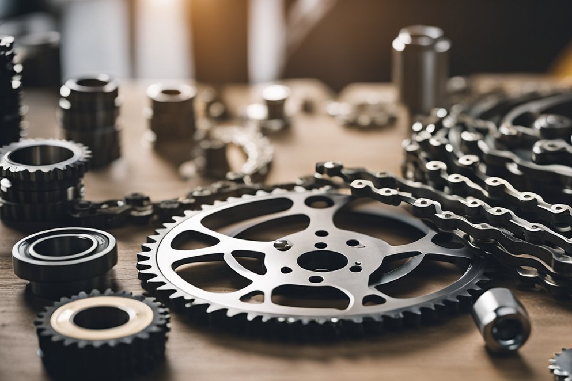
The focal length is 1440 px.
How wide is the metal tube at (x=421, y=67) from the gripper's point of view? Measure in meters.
0.038 m

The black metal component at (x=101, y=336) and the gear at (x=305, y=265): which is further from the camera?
the gear

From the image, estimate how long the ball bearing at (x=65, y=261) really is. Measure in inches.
1.9 in

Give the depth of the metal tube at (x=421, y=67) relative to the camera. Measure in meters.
0.949 m

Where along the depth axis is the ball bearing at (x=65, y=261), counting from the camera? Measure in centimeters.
68.3 cm

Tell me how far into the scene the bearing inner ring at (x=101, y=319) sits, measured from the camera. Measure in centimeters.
65.4 cm

